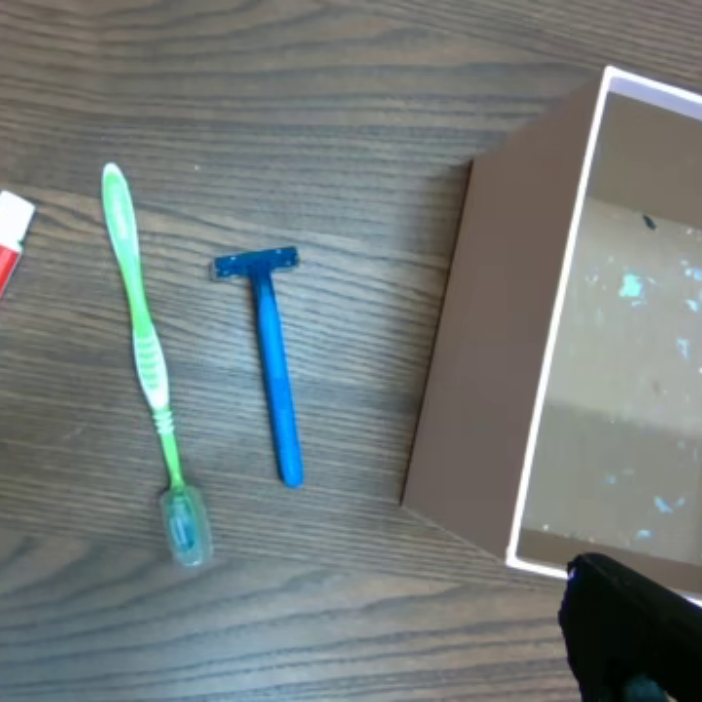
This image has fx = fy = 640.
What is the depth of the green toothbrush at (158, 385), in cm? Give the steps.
Actual size ~ 18.8 cm
Endpoints: (114, 165), (194, 565)
Size in pixels = sqrt((194 - 114)**2 + (565 - 165)**2) = 408 px
Depth = focal length * actual size / size in pixels = 640 * 18.8 / 408 = 29.5 cm
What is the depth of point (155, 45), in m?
0.309
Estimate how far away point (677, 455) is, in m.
0.339
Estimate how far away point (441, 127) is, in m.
0.329
